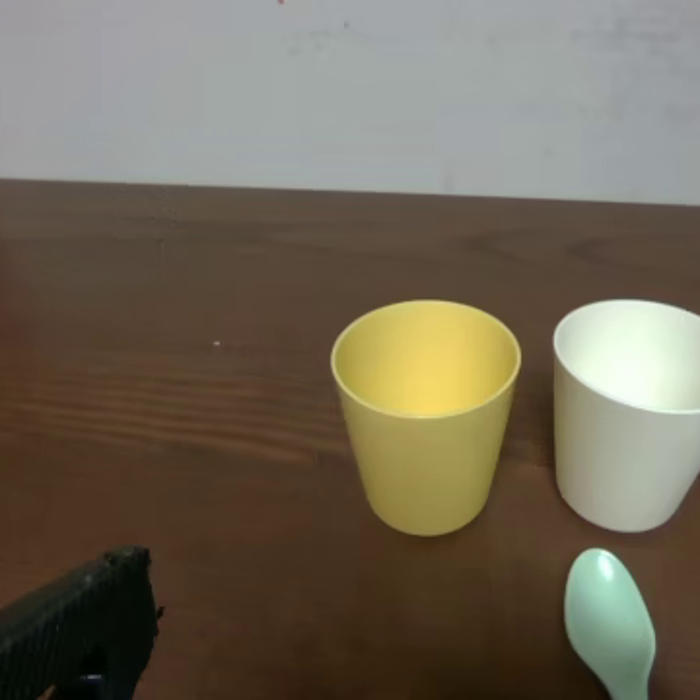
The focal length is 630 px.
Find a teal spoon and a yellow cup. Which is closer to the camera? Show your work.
Teal spoon: pixel (607, 621), depth ≈ 23.9 cm
Yellow cup: pixel (426, 352), depth ≈ 29.3 cm
Comparison: 23.9 < 29.3
Closer to the camera: teal spoon
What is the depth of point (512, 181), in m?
0.574
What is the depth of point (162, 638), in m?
0.243
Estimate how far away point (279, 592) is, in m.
0.259
